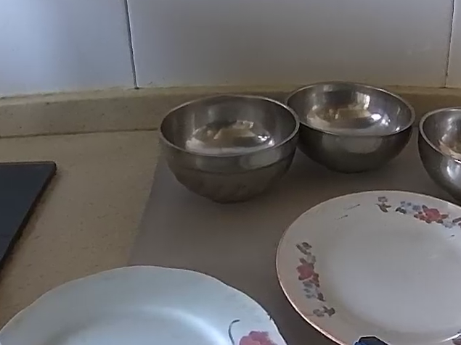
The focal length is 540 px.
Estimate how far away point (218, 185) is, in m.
0.40
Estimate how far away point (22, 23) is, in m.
0.52
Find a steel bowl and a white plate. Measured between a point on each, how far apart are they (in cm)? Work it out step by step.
Steel bowl: at (226, 162), depth ~ 38.5 cm
White plate: at (412, 270), depth ~ 34.4 cm
Offset across the image ~ 14.6 cm
Depth offset = 38.5 - 34.4 = 4.1 cm
Straight-line distance = sqrt(offset across the image**2 + depth offset**2) = sqrt(14.6**2 + 4.1**2) = 15.2 cm
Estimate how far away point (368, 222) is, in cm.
38.6
